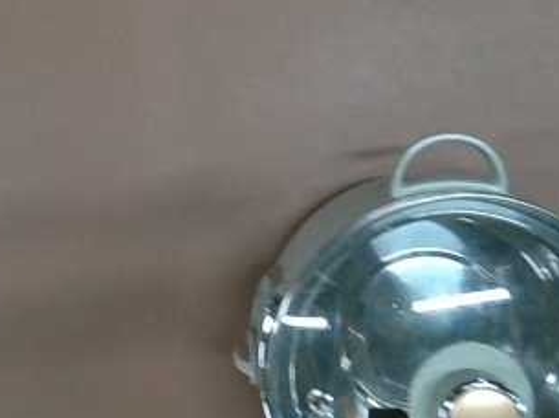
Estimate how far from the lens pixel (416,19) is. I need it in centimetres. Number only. 56.9
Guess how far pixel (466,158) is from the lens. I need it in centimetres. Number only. 57.8
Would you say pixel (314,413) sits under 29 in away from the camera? yes
